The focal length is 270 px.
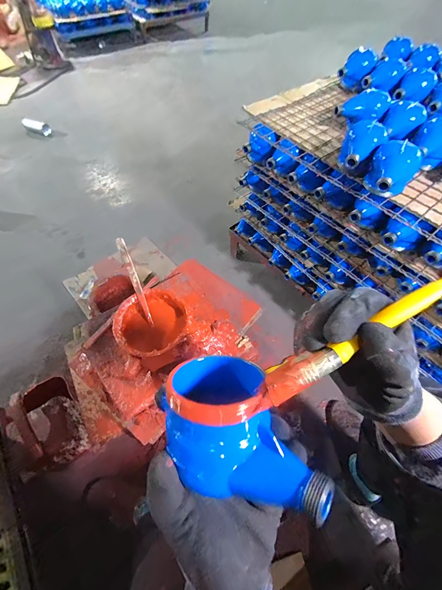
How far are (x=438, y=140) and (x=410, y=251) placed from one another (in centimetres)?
25.7

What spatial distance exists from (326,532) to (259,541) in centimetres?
64.2

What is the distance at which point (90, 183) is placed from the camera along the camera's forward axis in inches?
63.57

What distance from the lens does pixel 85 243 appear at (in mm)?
1335

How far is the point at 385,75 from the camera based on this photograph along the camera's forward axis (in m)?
0.795

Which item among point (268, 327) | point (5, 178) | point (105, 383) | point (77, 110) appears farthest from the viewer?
point (77, 110)

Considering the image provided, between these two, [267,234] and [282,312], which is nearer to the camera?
[267,234]

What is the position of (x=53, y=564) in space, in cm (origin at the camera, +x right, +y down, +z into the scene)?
(-38.3, 61.7, 60.8)

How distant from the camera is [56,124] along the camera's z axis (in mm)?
2047

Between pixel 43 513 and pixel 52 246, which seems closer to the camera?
pixel 43 513

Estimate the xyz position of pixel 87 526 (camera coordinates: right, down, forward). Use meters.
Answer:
(-0.356, 0.616, 0.708)

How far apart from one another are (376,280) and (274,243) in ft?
1.105

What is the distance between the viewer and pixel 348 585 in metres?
0.602

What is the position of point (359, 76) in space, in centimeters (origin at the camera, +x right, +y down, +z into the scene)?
(43.1, -67.8, 82.8)

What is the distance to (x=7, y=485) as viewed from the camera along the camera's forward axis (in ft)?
2.157

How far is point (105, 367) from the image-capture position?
569 millimetres

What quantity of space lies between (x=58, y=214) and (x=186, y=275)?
117.1cm

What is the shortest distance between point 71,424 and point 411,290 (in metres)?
0.826

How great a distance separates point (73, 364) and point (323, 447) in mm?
722

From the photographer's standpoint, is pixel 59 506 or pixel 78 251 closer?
pixel 59 506

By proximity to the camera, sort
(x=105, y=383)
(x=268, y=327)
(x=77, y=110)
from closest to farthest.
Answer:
1. (x=105, y=383)
2. (x=268, y=327)
3. (x=77, y=110)

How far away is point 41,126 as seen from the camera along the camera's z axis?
195.8 centimetres

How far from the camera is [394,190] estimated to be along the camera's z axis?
54.6cm
